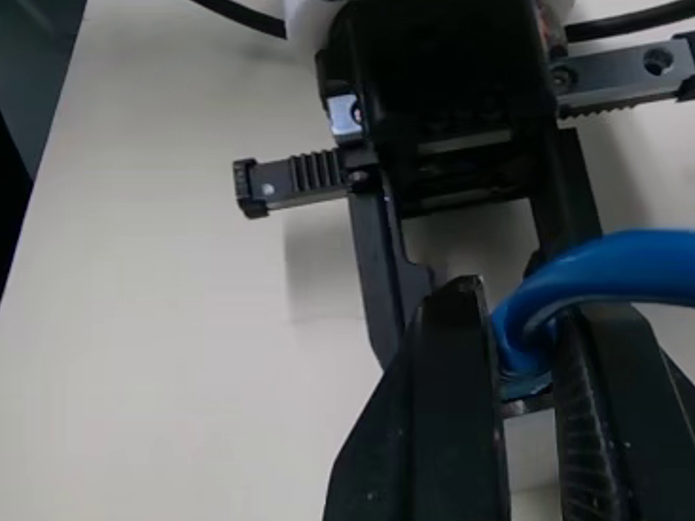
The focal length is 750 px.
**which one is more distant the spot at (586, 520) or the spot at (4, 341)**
spot at (4, 341)

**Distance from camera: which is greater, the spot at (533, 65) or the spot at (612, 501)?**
spot at (533, 65)

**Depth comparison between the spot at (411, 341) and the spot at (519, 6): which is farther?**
spot at (519, 6)

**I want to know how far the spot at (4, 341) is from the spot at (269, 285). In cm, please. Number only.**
7.4

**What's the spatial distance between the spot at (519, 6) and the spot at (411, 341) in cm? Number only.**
8.0

